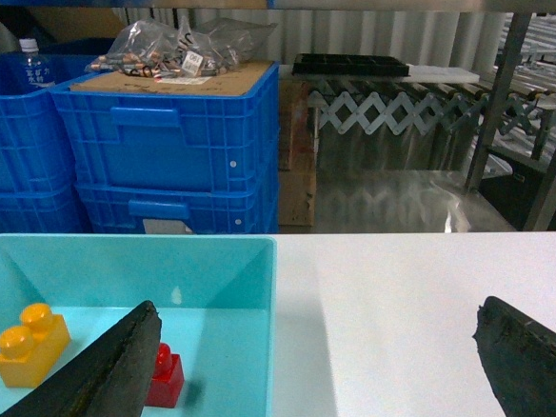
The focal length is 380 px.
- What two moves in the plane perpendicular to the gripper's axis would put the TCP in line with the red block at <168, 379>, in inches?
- Left: 4.3 in / down: 8.3 in
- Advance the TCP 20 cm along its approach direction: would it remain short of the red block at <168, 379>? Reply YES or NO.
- NO
